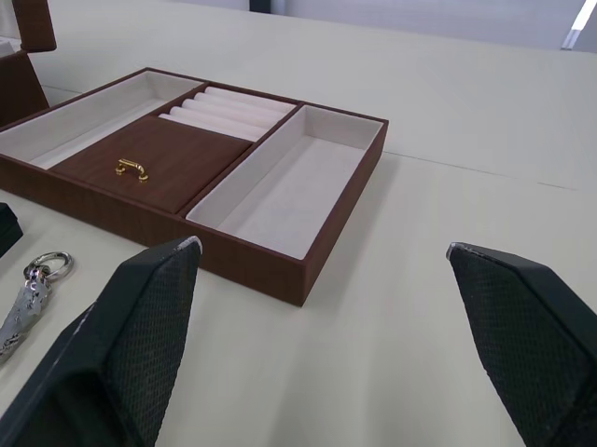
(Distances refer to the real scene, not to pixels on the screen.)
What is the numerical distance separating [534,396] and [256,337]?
0.358ft

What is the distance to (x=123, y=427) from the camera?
0.198ft

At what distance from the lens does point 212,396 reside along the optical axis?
0.14 metres

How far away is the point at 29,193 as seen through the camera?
0.689ft

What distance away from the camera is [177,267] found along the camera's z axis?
0.08 meters

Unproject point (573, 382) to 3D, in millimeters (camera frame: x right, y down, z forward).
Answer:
(45, 26, 59)

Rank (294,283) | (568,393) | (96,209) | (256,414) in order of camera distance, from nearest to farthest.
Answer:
(568,393) → (256,414) → (294,283) → (96,209)

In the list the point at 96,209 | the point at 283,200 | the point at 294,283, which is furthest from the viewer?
the point at 283,200

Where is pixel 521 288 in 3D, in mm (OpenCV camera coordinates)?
(44, 13, 71)

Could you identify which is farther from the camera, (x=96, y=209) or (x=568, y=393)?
(x=96, y=209)

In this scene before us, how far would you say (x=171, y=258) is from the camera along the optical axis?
8.1 cm

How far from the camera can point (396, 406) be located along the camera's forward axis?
5.35 inches

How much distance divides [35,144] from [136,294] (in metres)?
0.24

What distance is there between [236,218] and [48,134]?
15.3 centimetres

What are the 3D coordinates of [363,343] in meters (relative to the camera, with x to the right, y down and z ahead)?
(0.028, 0.052, 0.156)

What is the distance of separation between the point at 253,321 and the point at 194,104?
0.575ft

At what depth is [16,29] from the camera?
278 millimetres

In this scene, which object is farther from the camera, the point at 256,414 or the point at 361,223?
the point at 361,223

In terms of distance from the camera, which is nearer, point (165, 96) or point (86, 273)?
point (86, 273)

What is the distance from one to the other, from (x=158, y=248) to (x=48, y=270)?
127 millimetres

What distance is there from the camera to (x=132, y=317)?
2.44 inches

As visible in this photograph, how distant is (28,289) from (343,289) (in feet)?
0.48

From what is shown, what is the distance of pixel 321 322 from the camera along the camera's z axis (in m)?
0.16
